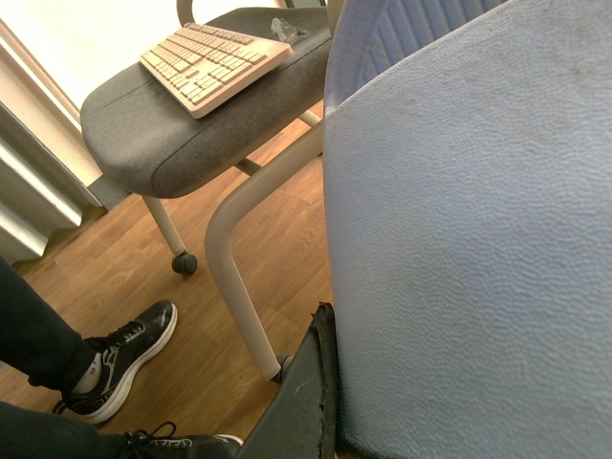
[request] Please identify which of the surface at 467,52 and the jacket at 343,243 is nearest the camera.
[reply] I can't spot any jacket.
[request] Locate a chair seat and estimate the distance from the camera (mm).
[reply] 144,133, 450 mm
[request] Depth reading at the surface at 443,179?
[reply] The surface at 443,179 sits about 63 mm away.
